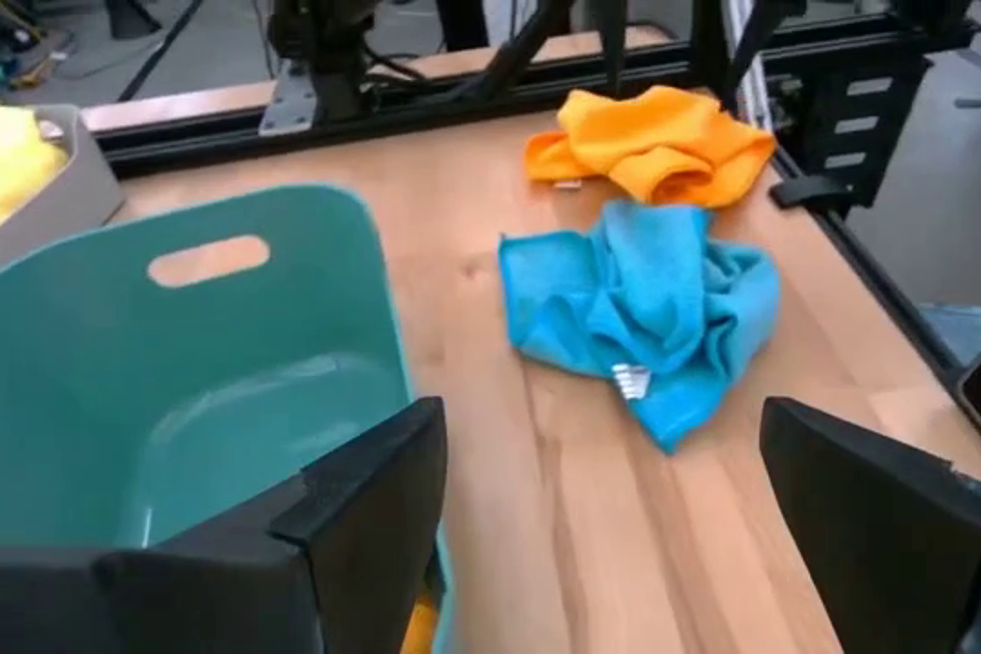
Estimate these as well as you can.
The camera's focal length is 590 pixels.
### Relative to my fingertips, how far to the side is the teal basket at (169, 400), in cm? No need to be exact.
Best guess: 24 cm left.

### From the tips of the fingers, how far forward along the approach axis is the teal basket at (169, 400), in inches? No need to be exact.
Close to 9 in.

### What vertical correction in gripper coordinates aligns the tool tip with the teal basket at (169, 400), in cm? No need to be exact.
It's 10 cm down in the gripper's frame.

